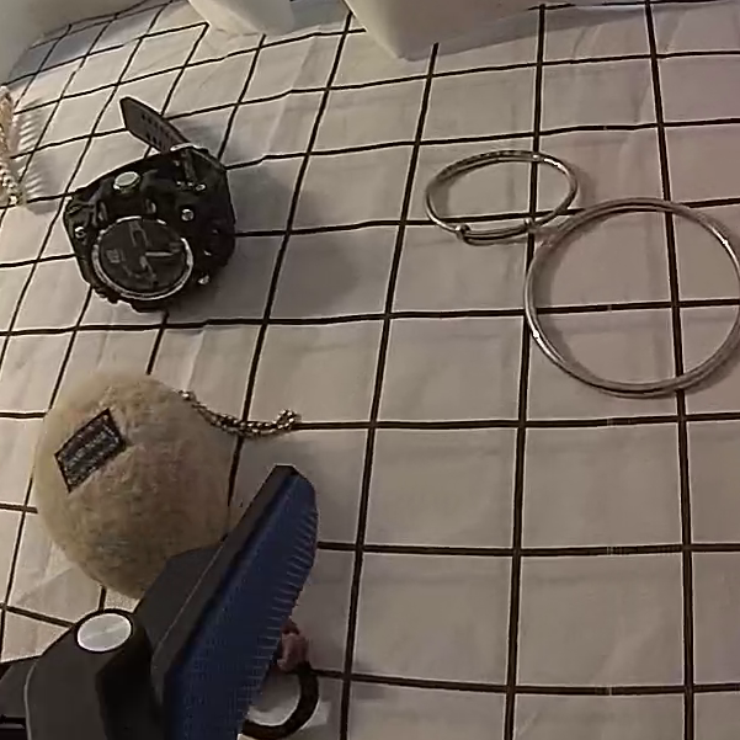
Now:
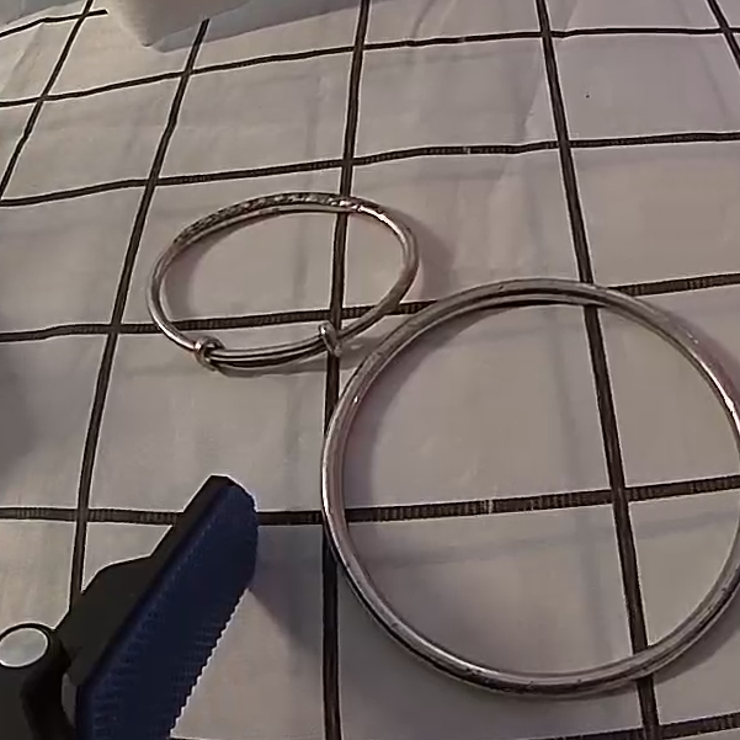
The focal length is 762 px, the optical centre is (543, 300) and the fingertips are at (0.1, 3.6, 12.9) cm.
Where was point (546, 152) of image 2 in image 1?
[650, 129]
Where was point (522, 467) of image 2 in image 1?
[627, 289]
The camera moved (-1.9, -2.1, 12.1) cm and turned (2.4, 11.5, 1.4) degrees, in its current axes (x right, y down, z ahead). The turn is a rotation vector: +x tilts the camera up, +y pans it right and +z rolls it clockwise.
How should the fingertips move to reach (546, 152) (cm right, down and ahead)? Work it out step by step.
In image 1: (650, 129)
Lens distortion: small
With the camera's turn undone = (650, 129) rotated by (-2.4, -11.5, -1.4) degrees = (492, 163)
Parallax in x = 492 - 546 = -54 px
Pixels from centre = 492 - 543 = -51 px
Depth = (focal length * move right - pixels from centre * move ahead) / parallax = (762 * (-1.9) - (-51) * 12.1) / (-54) = (-1447.8 - (-617.1)) / (-54) = -830.7 / (-54) = 15.4 cm
Right of the camera = (x - centre x) * depth / focal length = (546 - 543) * 15.4 / 762 = 0.1 cm
Down from the camera = (y - centre y) * depth / focal length = (152 - 300) * 15.4 / 762 = -3.0 cm
Offset = (right, down, depth) - fingertips = (0.1, -3.0, 15.4) - (0.1, 3.6, 12.9) = (0.0, -6.6, 2.5) cm
Between the fingers? no
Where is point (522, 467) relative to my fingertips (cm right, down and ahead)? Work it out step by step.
In image 1: (627, 289)
Lens distortion: small
With the camera's turn undone = (627, 289) rotated by (-2.4, -11.5, -1.4) degrees = (474, 321)
Parallax in y = 321 - 467 = -146 px
Pixels from centre = 321 - 300 = 21 px
Depth = (focal length * move down - pixels from centre * move ahead) / parallax = (762 * (-2.1) - 21 * 12.1) / (-146) = (-1600.2 - 254.1) / (-146) = -1854.3 / (-146) = 12.7 cm
Right of the camera = (x - centre x) * depth / focal length = (522 - 543) * 12.7 / 762 = -0.3 cm
Down from the camera = (y - centre y) * depth / focal length = (467 - 300) * 12.7 / 762 = 2.8 cm
Offset = (right, down, depth) - fingertips = (-0.3, 2.8, 12.7) - (0.1, 3.6, 12.9) = (-0.4, -0.8, -0.2) cm
Between the fingers? yes
